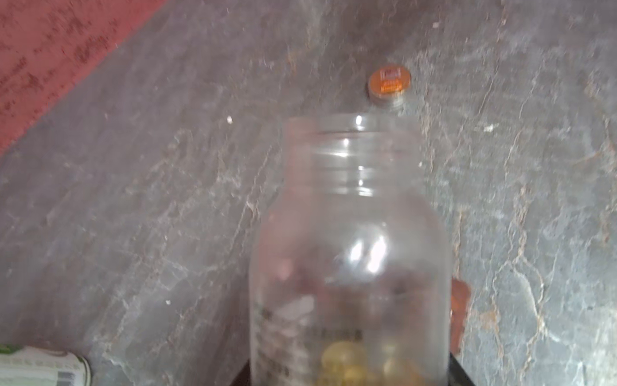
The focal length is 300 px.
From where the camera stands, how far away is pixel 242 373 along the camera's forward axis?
0.085 m

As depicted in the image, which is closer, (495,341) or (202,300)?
(495,341)

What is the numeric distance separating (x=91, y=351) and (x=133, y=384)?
0.048 metres

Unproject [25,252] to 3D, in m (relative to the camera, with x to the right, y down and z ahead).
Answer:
(-0.262, 0.052, 0.321)

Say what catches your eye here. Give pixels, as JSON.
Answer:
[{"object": "yellow pills", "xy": [355, 374]}, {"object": "clear bottle", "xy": [351, 231]}]

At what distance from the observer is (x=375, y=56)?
0.306 meters

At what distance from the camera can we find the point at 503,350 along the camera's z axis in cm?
15.4

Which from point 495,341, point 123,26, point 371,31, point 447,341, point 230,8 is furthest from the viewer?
point 123,26

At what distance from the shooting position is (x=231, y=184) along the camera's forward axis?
281 millimetres

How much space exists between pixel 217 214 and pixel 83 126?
0.251 metres

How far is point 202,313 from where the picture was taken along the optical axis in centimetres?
22.9

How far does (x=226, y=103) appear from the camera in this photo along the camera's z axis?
34.0 cm

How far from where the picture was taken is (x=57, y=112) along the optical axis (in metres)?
0.437

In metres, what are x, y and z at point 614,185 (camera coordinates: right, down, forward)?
(0.203, -0.005, 0.172)

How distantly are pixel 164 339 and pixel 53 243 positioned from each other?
6.58 inches

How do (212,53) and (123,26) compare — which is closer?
(212,53)

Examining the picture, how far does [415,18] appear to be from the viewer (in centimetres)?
31.4

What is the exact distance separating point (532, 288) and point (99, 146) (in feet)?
1.416
